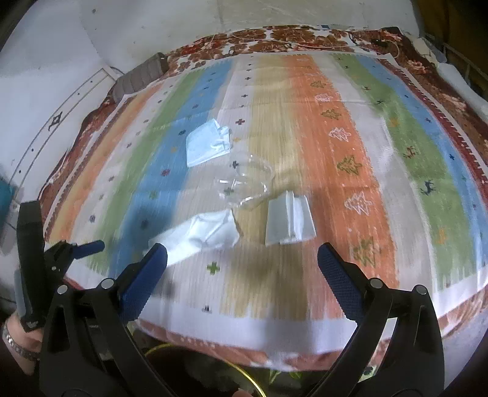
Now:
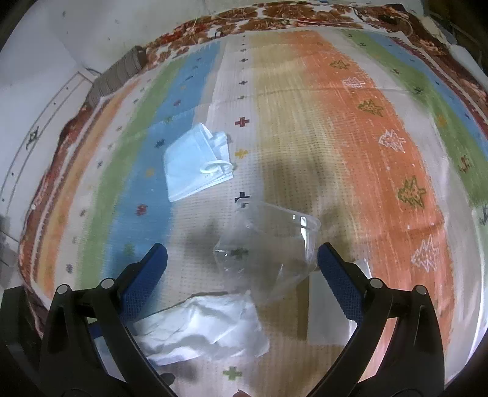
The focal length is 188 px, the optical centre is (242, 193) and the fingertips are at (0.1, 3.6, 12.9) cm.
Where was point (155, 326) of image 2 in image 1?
[166, 236]
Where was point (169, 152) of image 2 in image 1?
[190, 136]
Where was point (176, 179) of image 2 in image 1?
[194, 152]
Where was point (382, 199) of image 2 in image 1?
[324, 167]
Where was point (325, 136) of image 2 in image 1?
[291, 130]
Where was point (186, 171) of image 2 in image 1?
[201, 147]
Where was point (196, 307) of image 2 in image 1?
[196, 220]
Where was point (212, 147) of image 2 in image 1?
[219, 133]
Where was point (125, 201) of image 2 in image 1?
[152, 167]
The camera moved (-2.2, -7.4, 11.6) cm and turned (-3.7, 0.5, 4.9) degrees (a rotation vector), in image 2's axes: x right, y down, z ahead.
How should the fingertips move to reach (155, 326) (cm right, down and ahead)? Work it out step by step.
In image 1: (166, 236)
Lens distortion: too large to triangulate
Estimated depth: about 13.6 cm
Right of the camera: about -8.6 cm
Down from the camera: about 13.2 cm
From the fingertips = (right, down, depth) - fingertips = (-8.6, 13.2, 13.6) - (0.1, 3.6, 12.9) = (-8.7, 9.6, 0.7) cm
Between the fingers? no
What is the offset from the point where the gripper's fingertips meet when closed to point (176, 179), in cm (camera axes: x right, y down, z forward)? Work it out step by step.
In image 1: (194, 152)
Lens distortion: small
With the camera's turn undone = (194, 152) rotated by (3.7, -0.5, -4.9) degrees = (188, 143)
Parallax in y = 143 - 179 = -36 px
Pixels from centre = 143 - 193 = -50 px
Depth = (focal length * move down - pixels from centre * move ahead) / parallax = (188 * (-7.4) - (-50) * 11.6) / (-36) = (-1391.2 - (-580)) / (-36) = -811.2 / (-36) = 22.5 cm
Right of the camera: about -8.2 cm
Down from the camera: about -1.8 cm
From the fingertips = (right, down, depth) - fingertips = (-8.2, -1.8, 22.5) - (0.1, 3.6, 12.9) = (-8.3, -5.4, 9.6) cm
Between the fingers? no
